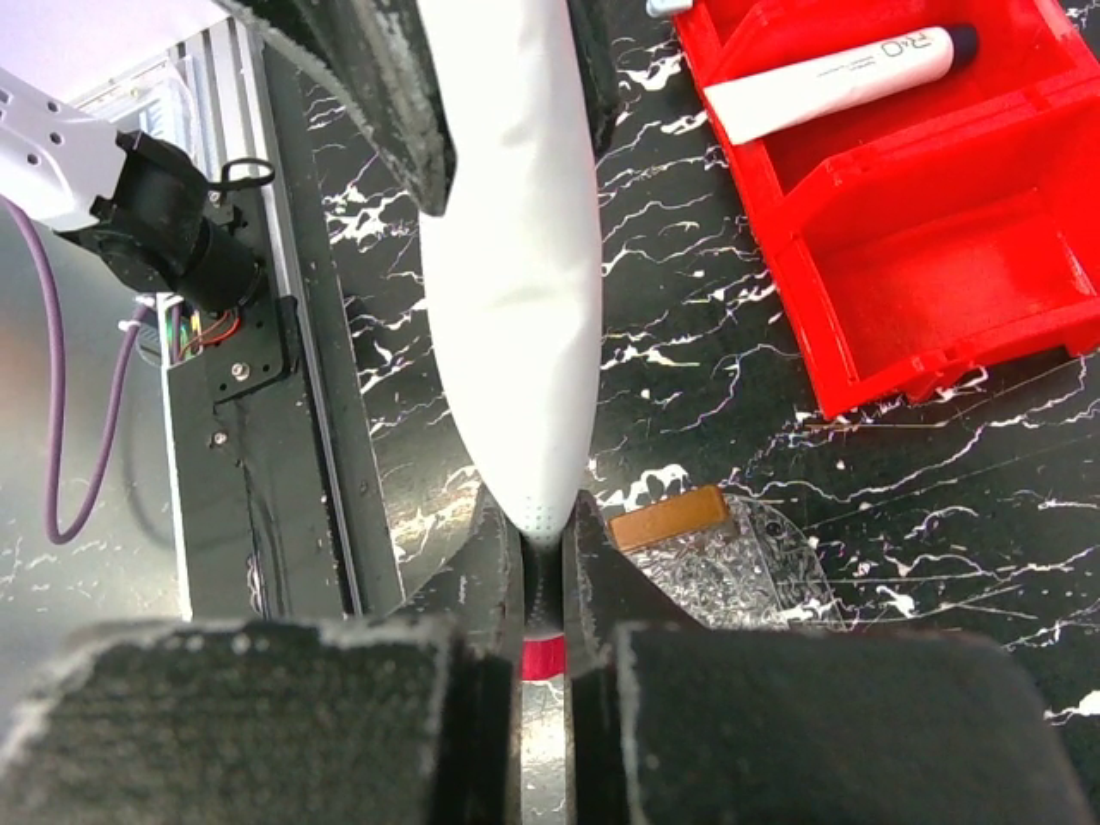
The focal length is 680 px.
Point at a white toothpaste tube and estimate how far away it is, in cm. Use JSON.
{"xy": [762, 103], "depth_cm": 41.1}
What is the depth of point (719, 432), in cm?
42.2
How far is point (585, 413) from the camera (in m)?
0.110
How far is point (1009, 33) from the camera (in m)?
0.386
